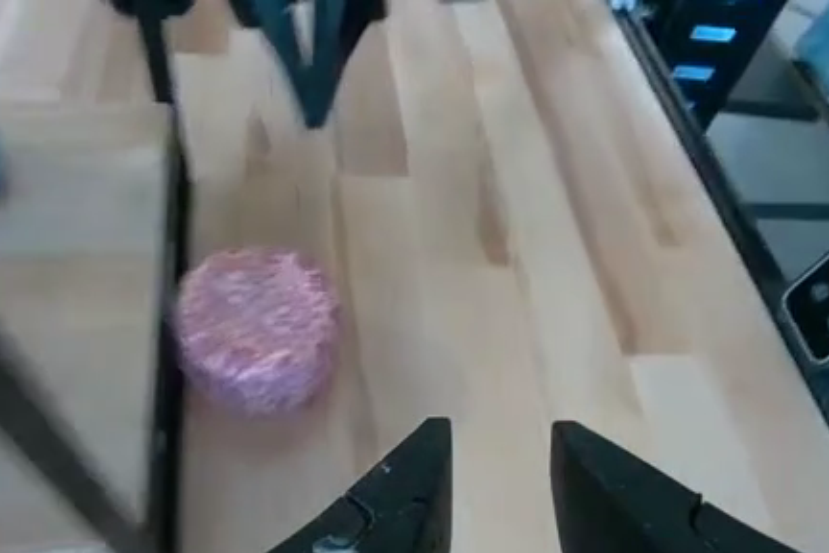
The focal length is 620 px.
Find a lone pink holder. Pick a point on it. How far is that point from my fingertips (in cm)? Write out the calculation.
Where the fingertips would meet: at (505, 460), depth ≈ 11.0 cm
Lone pink holder: at (256, 329), depth ≈ 22.9 cm
Forward = object depth - fingertip depth = 22.9 - 11.0 = 11.9 cm
Right of the fingertips ≈ -8.1 cm
Down from the fingertips ≈ -2.7 cm
Distance = sqrt(forward^2 + right^2 + down^2) = sqrt(11.9^2 + (-8.1)^2 + (-2.7)^2) = 14.6 cm
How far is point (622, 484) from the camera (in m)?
0.079
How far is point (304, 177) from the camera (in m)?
0.332
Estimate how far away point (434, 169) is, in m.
0.357
